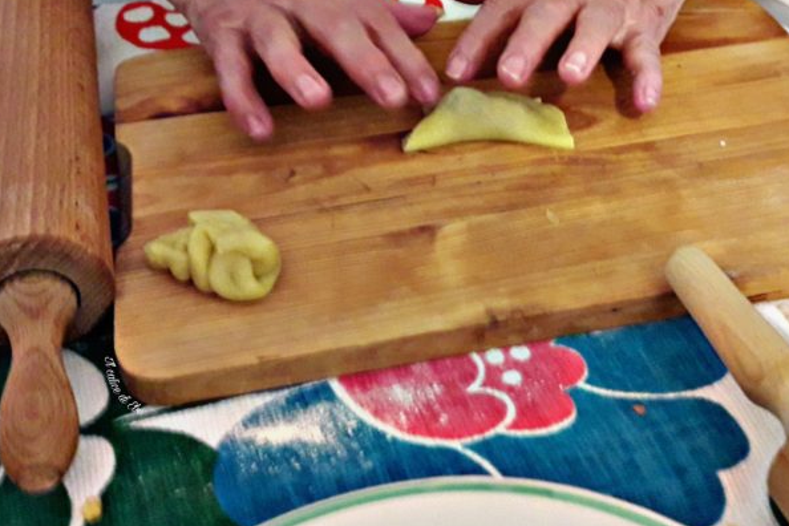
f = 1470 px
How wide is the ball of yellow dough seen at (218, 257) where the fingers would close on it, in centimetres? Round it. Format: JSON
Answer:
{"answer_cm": 4}
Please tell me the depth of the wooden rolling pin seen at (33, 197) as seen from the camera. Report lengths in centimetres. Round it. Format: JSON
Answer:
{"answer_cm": 70}
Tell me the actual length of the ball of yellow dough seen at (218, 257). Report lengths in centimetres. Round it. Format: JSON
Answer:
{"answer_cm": 7}
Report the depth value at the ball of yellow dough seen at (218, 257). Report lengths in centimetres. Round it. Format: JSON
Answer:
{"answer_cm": 72}
